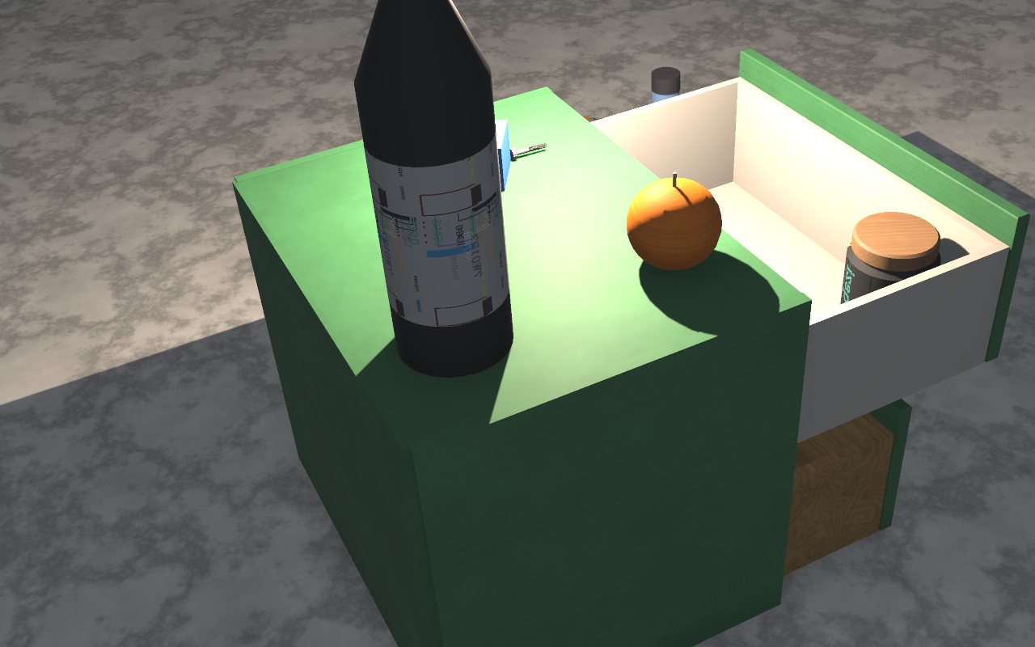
Of the two, the spot at pixel (2, 54) and the bolt @ (524, 150), which is closest to the camera? Reply in plain English.
Looks like the bolt @ (524, 150).
The spot at pixel (40, 443) is how far from the camera? Reply in plain English.
Somewhere near 1.185 m.
Can you tell me whether the spot at pixel (257, 309) or the spot at pixel (803, 534) is closer to the camera? Reply in plain English.
I'd say the spot at pixel (803, 534).
depth of the spot at pixel (521, 83)
Reply in plain English.
Around 1.748 m.
closer to camera: the spot at pixel (67, 522) or the spot at pixel (572, 577)? Reply in plain English.
The spot at pixel (572, 577).
Calculate the distance from the spot at pixel (521, 83) to the bolt @ (524, 150). Reply in plain English.
approx 0.820 m
